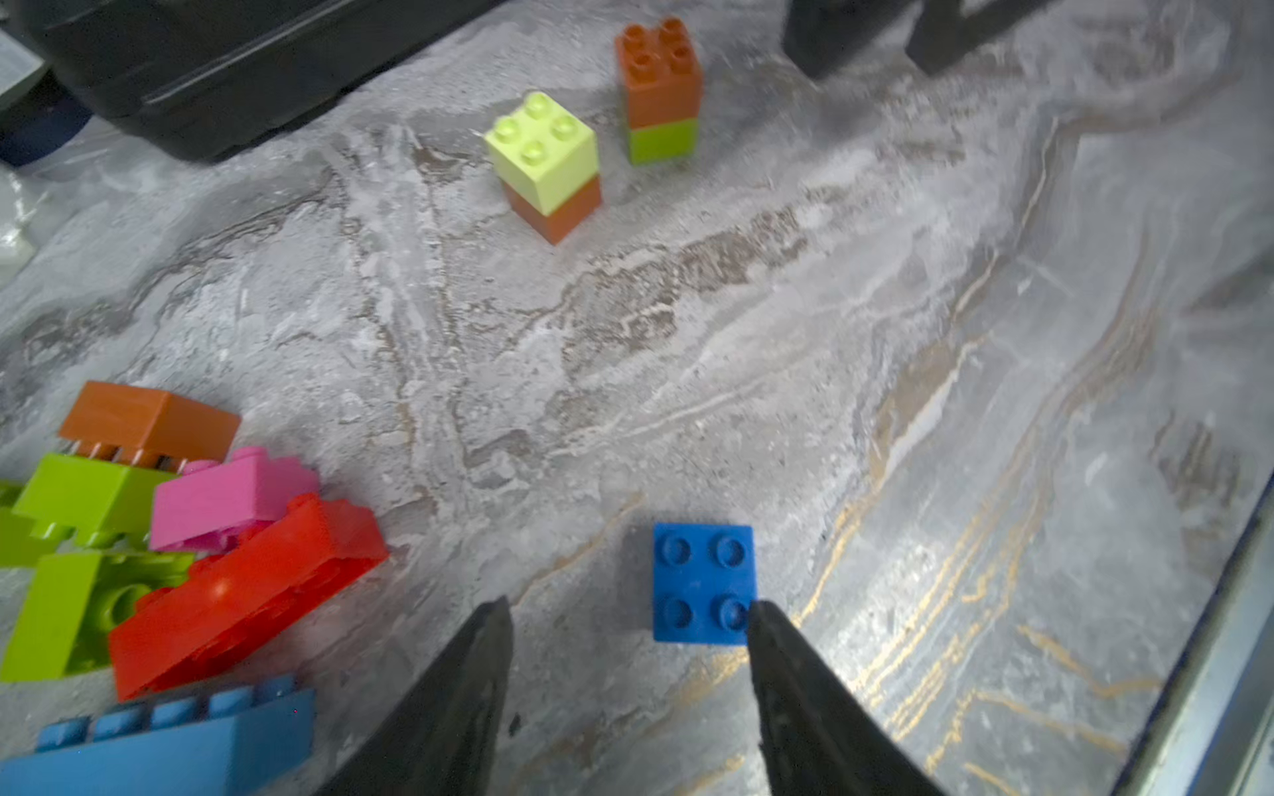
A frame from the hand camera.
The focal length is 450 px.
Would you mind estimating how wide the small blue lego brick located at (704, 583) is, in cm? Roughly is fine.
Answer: The small blue lego brick located at (704, 583): about 3 centimeters.
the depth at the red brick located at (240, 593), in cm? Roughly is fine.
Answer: It's roughly 13 centimeters from the lens.
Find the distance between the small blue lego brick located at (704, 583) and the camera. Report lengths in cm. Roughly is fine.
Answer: It's roughly 13 centimeters from the lens.
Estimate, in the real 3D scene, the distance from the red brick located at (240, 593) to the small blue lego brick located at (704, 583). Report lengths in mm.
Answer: 135 millimeters or so.
